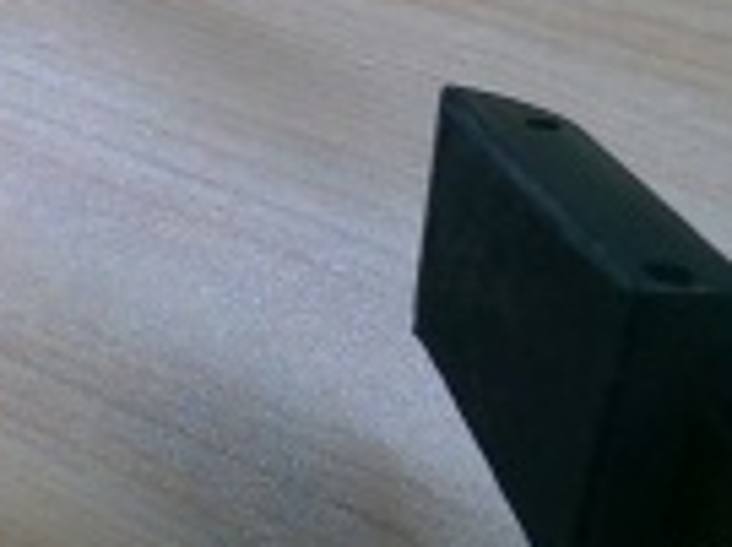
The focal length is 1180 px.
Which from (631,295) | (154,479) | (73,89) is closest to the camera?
(631,295)

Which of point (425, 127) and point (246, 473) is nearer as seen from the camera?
point (246, 473)

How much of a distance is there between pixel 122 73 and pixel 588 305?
0.287ft

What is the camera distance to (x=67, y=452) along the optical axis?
0.418 feet

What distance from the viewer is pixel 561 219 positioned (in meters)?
0.083

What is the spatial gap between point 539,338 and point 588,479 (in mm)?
10

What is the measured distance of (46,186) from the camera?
142mm

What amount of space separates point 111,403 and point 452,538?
38 millimetres

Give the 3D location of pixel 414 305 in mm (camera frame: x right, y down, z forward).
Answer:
(5, 3, 132)

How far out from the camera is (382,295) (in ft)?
0.455

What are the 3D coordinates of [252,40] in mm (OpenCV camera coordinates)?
(-15, -31, 154)

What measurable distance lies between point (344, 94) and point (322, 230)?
0.064ft

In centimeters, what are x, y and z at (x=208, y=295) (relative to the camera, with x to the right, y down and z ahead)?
(-1.8, 0.3, 13.7)

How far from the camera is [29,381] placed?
131mm

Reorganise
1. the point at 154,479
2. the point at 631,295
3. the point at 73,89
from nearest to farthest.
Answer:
1. the point at 631,295
2. the point at 154,479
3. the point at 73,89

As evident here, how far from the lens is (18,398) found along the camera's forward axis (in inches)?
5.10

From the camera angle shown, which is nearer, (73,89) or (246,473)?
(246,473)

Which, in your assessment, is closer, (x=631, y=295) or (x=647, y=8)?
(x=631, y=295)

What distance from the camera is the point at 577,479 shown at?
0.083 meters

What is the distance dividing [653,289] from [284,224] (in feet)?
0.233

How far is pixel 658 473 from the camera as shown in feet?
0.268

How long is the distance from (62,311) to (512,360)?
0.063m

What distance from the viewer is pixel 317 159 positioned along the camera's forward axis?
0.146m
